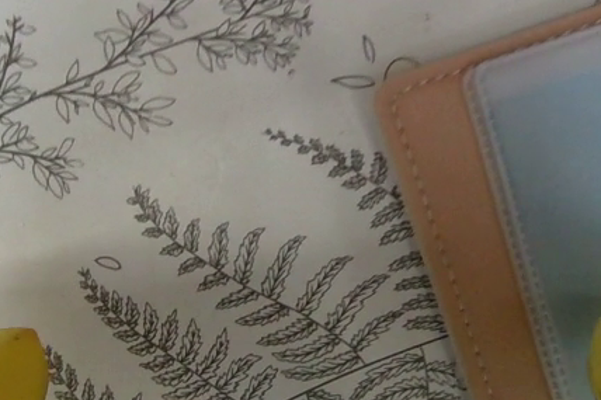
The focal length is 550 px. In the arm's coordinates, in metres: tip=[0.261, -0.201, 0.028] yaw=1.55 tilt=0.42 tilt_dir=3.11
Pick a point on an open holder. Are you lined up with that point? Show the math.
Open holder: at (434, 235)
Where the gripper would land: (315, 322)
Error right in the image ~ 0.024 m
Error up in the image ~ 0.017 m
Image right, in the arm's axes = (cos(yaw), sin(yaw)) = (cos(1.55), sin(1.55)) = (0.021, 1.000)
Image up, in the arm's axes = (-sin(yaw), cos(yaw)) = (-1.000, 0.021)
Move = error right * image right + error up * image up = 0.024 * (0.021, 1.000) + 0.017 * (-1.000, 0.021) = (-0.016, 0.024) m
Goal = tip + move = (0.261, -0.201) + (-0.016, 0.024) = (0.245, -0.177) m
Length of the move = sqrt((-0.016)**2 + 0.024**2) = 0.029 m
Lined up (within 0.02 m)? 0.029 >= 0.02, so no
